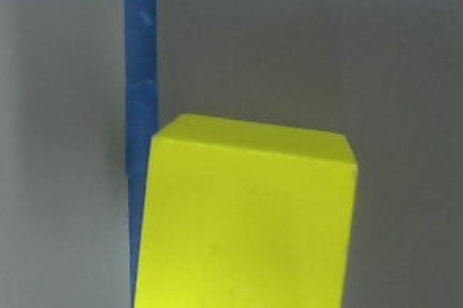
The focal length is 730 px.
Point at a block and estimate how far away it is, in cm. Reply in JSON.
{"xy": [248, 199], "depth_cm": 17.1}
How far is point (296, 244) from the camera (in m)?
0.171
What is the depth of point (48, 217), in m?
0.228
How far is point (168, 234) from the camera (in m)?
0.173
